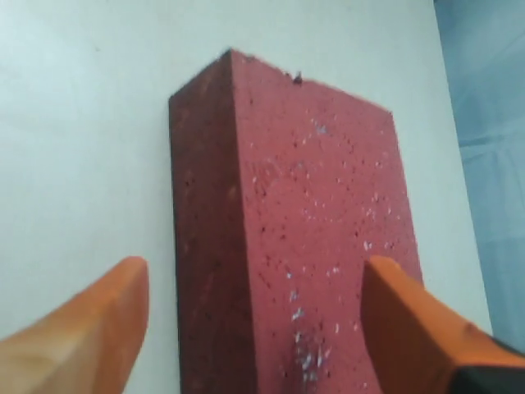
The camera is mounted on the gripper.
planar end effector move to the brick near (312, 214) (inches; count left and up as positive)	[-0.8, 0.1]
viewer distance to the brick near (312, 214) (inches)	6.3
